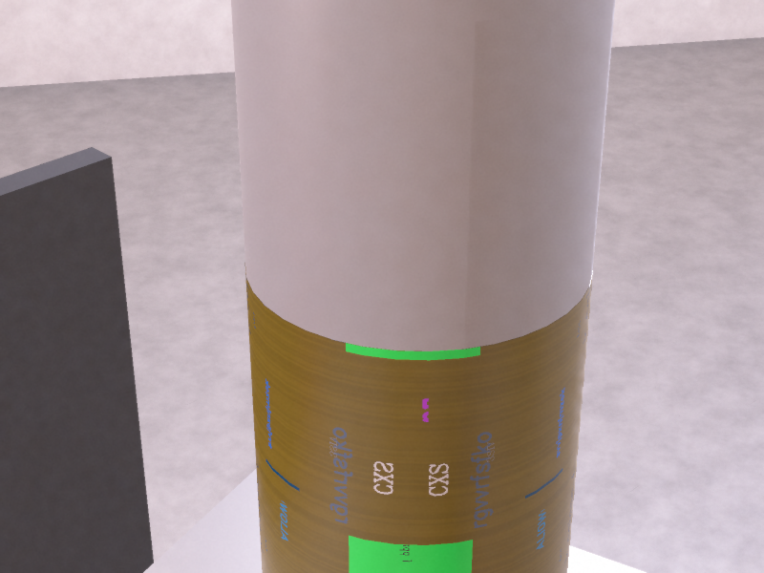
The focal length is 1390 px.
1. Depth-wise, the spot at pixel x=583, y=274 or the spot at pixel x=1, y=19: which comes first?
the spot at pixel x=583, y=274
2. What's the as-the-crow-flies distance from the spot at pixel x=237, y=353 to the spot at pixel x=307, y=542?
2191 mm
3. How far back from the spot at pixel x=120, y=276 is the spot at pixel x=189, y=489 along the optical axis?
1335 mm
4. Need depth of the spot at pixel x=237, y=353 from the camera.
2533 mm
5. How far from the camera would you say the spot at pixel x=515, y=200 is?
303 mm
